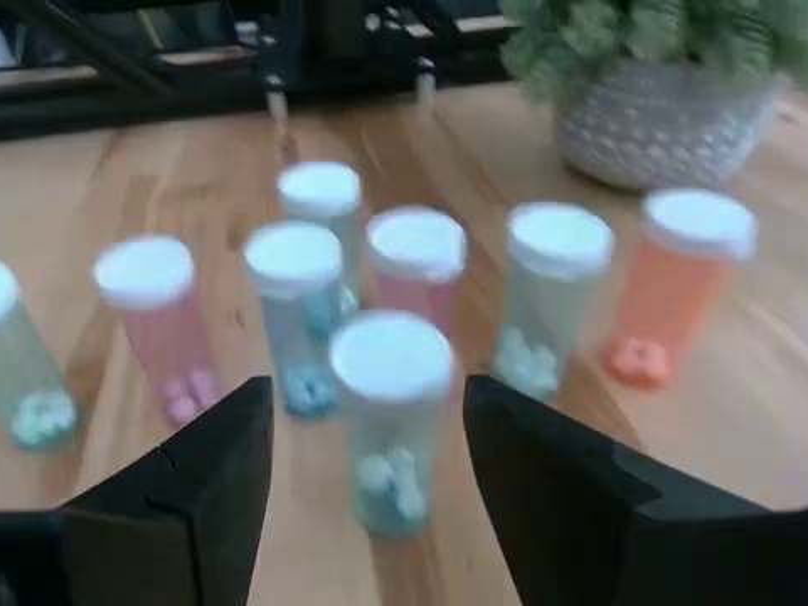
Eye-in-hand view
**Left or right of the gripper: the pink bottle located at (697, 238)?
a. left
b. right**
b

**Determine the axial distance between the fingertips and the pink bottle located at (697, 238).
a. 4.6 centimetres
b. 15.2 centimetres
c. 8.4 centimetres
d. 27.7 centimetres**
a

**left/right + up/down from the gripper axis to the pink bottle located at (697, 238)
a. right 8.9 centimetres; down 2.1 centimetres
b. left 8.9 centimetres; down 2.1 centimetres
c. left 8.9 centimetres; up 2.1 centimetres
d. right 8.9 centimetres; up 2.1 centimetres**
d

